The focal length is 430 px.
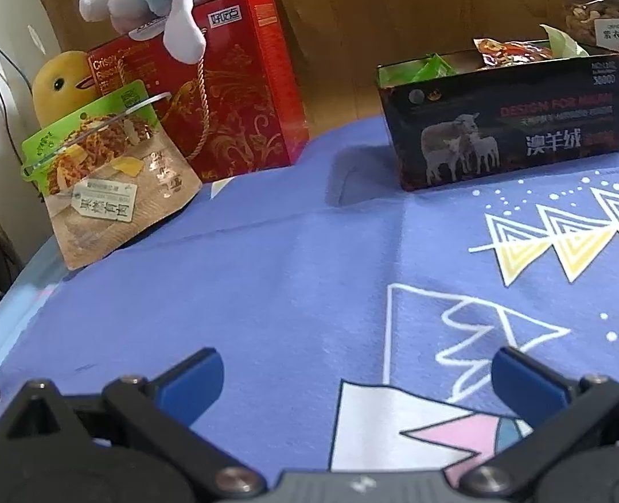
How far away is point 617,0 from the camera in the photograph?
0.292m

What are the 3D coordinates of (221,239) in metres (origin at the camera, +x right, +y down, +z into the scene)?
(-0.070, -0.009, 0.331)

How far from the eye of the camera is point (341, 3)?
17.21 inches

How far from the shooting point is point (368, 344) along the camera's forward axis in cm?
19.9

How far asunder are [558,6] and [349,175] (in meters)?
0.347

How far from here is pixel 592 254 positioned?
194 mm

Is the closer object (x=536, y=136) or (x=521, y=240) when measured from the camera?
(x=521, y=240)

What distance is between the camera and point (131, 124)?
1.273ft

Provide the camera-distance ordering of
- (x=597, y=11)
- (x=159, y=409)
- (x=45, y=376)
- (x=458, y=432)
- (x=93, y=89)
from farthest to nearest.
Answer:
1. (x=93, y=89)
2. (x=597, y=11)
3. (x=45, y=376)
4. (x=458, y=432)
5. (x=159, y=409)

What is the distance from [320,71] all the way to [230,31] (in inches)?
6.15

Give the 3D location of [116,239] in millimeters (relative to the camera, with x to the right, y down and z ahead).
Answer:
(-185, -11, 378)

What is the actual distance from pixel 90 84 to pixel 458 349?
1.498ft

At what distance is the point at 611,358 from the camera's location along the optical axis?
14.3 centimetres

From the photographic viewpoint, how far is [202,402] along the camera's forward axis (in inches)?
4.65

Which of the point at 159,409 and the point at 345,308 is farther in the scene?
the point at 345,308

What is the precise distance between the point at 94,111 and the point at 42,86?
130mm

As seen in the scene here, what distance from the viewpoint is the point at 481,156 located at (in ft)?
0.948

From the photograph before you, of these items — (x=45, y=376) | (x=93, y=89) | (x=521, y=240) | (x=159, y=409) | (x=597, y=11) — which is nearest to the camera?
(x=159, y=409)

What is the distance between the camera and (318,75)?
1.615 ft

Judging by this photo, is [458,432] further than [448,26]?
No

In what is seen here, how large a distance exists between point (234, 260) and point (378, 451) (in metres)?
0.182

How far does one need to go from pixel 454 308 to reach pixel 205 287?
0.165 m

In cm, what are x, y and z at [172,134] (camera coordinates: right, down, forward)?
(-14.6, -12.2, 42.2)
